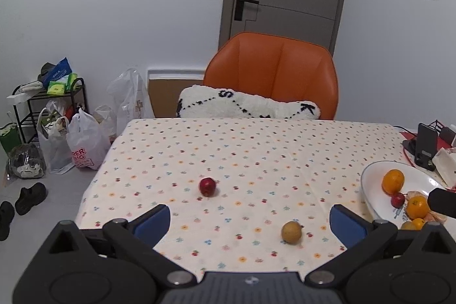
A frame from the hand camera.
How about the yellow-brown fruit at (291, 232), does it exceed 1.1 cm across?
Yes

Which would the camera see as farther away: the white cushion or the small red fruit at (397, 199)?
The white cushion

Estimate the true distance between the stand at (426, 146) and the tissue pack at (455, 164).
10 cm

